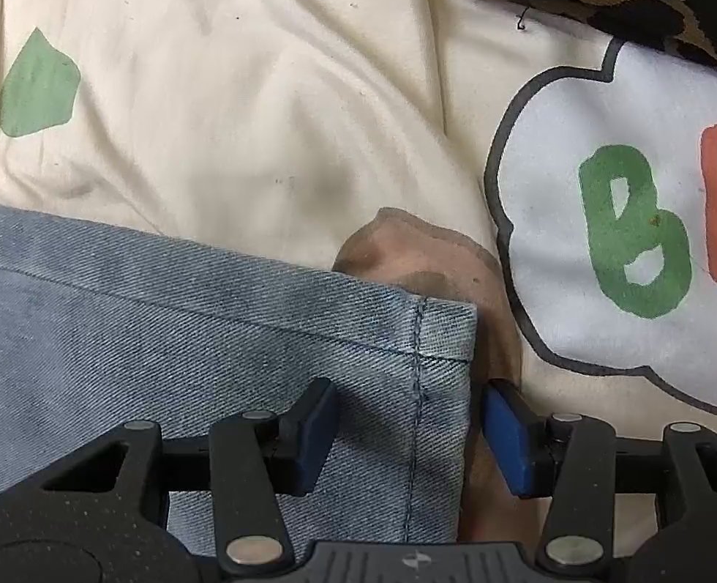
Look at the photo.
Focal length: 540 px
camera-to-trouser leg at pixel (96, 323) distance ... 18.2cm
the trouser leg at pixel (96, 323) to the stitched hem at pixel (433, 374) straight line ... 12.1cm
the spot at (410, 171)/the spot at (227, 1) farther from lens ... the spot at (227, 1)
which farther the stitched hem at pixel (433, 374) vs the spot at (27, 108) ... the spot at (27, 108)
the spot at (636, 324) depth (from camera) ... 13.9cm
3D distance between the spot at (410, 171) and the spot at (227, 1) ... 10.5cm
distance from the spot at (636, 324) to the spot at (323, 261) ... 9.4cm
